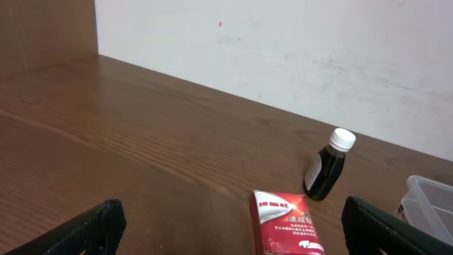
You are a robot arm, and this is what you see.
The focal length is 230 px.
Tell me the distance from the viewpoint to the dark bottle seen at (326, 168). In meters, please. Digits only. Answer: 0.328
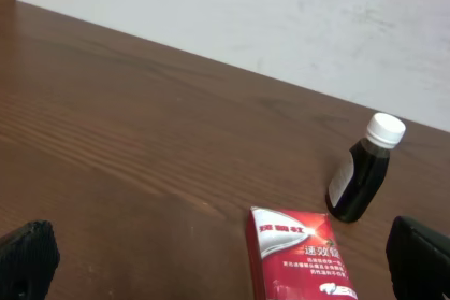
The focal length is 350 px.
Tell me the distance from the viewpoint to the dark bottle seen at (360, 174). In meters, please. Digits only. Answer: 0.329
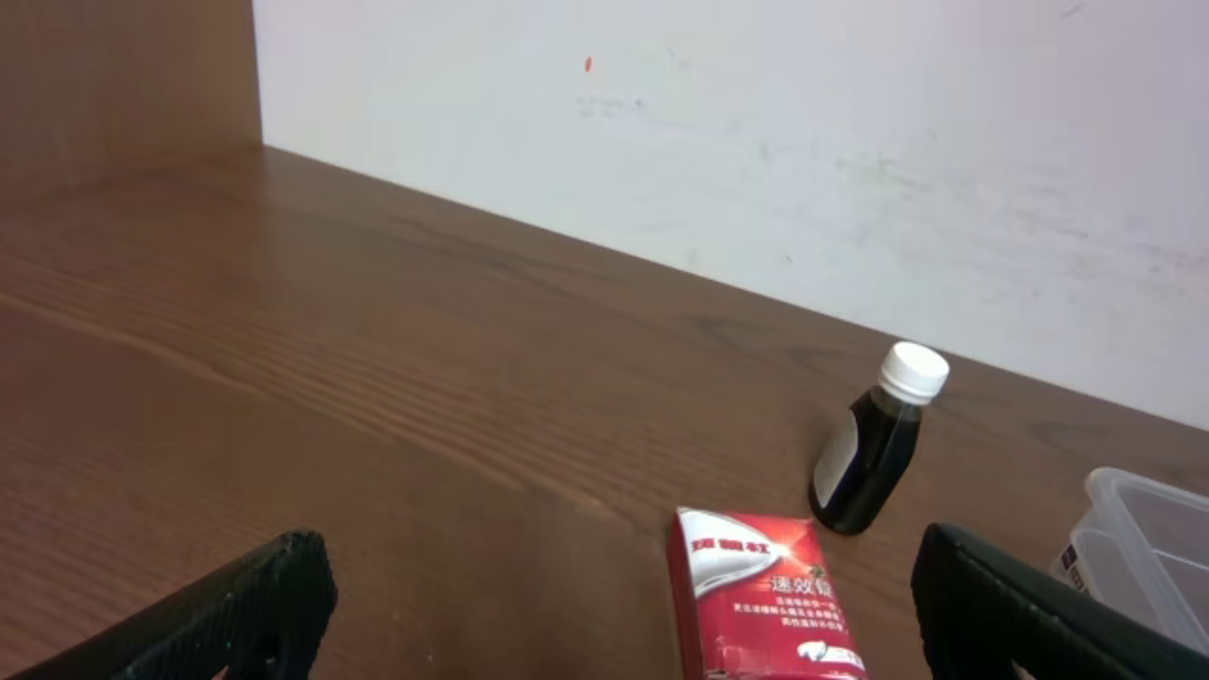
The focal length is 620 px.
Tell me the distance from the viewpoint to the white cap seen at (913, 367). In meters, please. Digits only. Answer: 0.308
